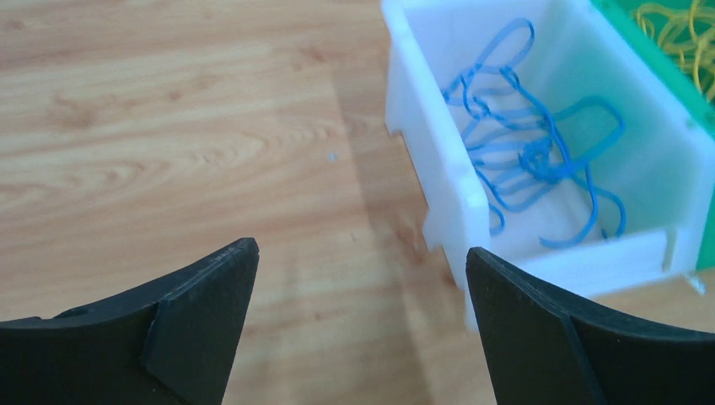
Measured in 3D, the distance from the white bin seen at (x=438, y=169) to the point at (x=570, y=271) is 7.9 centimetres.
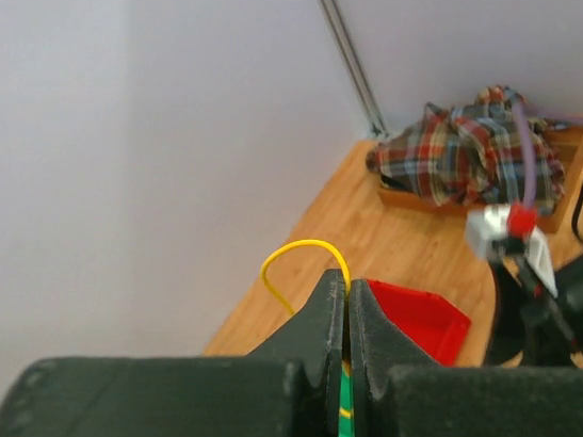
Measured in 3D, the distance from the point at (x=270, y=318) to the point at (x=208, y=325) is 12.3 centimetres.
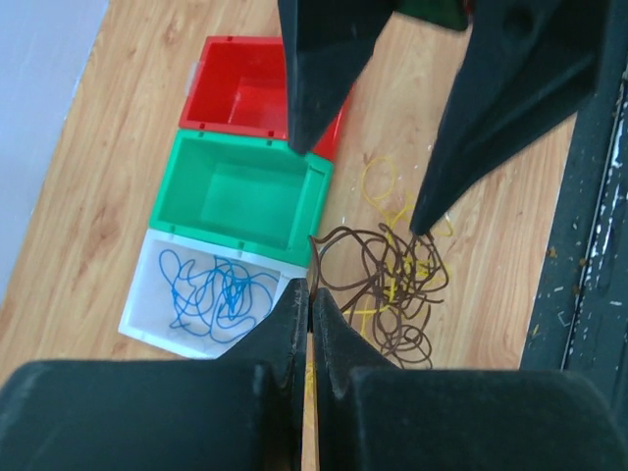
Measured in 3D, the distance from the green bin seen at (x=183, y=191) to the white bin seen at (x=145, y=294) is 12.9 centimetres.
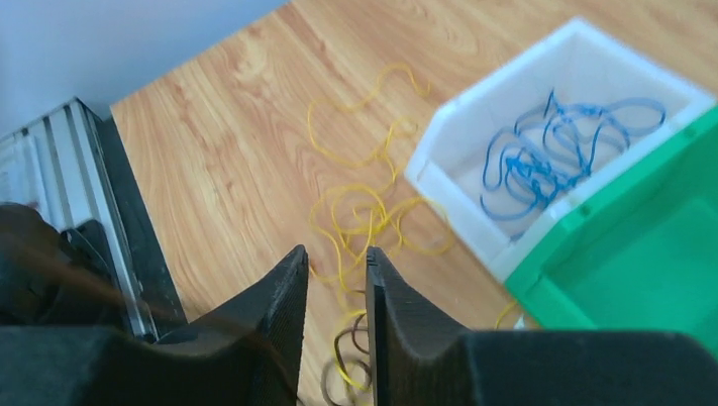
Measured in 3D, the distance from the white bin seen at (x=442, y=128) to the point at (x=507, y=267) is 11.3 centimetres.
